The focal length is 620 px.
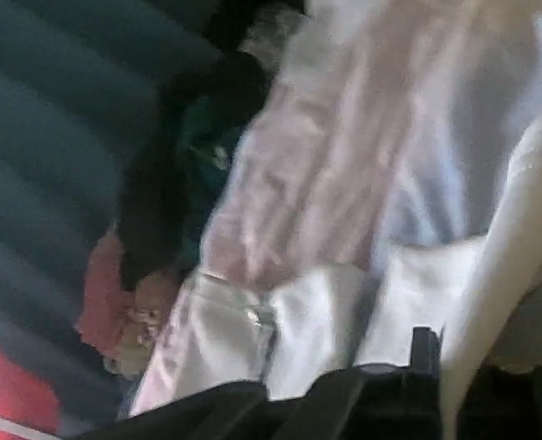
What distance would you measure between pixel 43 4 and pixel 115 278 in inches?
28.30

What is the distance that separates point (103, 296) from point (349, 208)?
1091 mm

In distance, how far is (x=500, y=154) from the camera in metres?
0.33

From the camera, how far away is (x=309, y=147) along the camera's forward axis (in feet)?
1.84

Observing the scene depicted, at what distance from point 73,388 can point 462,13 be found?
1.44 meters

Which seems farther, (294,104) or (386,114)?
(294,104)

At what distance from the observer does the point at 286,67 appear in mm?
675

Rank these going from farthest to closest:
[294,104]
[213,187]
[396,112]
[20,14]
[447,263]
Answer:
[20,14] → [213,187] → [294,104] → [396,112] → [447,263]

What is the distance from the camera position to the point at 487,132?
349 mm

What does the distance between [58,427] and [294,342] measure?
1106 mm

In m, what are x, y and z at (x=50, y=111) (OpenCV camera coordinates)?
(-0.584, -0.268, 1.538)

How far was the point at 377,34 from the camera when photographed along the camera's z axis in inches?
20.62

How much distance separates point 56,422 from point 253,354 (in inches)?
38.50

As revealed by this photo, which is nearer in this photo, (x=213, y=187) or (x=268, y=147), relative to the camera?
(x=268, y=147)

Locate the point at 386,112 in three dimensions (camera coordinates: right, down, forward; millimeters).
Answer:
(88, -84, 476)

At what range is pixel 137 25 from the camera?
5.183 ft

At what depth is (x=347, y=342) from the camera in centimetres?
36.7

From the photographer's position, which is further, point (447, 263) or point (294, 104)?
point (294, 104)

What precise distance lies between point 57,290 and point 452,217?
141.3 cm

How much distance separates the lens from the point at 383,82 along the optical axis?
0.49 m

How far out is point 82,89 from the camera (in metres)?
1.56

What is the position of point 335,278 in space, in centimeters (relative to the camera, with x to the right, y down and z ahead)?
(4.0, 3.6, 38.4)

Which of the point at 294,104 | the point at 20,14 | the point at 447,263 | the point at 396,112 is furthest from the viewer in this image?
the point at 20,14
